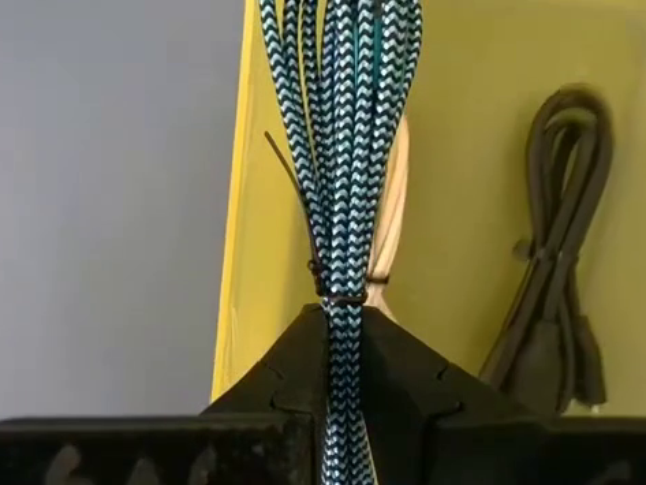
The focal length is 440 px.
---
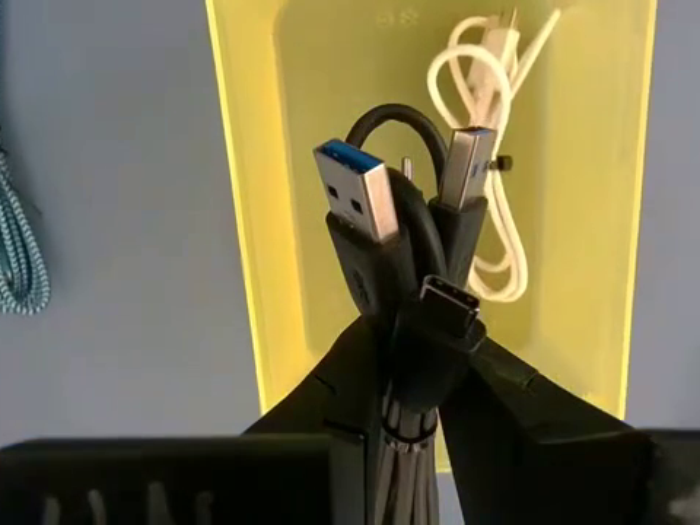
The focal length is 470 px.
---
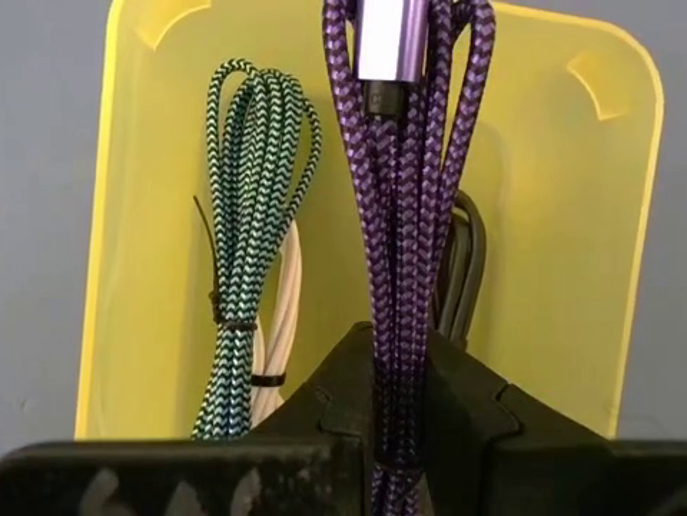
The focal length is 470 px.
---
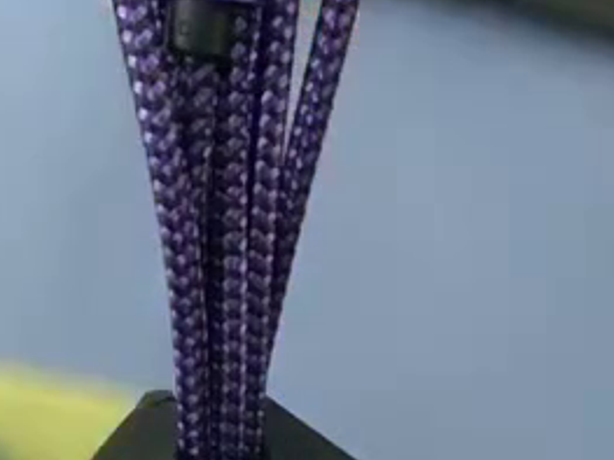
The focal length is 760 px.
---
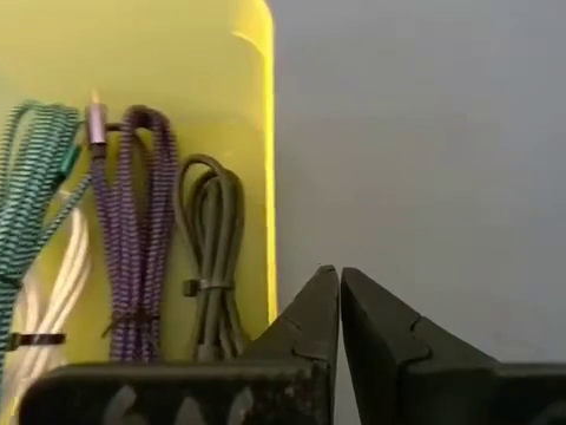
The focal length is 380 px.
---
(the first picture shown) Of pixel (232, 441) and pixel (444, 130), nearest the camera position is pixel (232, 441).
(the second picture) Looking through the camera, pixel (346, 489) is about 4.1 centimeters away.
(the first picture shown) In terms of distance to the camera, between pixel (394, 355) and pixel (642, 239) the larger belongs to pixel (642, 239).
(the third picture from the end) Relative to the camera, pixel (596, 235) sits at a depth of 12.8 centimeters.
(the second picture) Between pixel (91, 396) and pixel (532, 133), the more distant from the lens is pixel (91, 396).
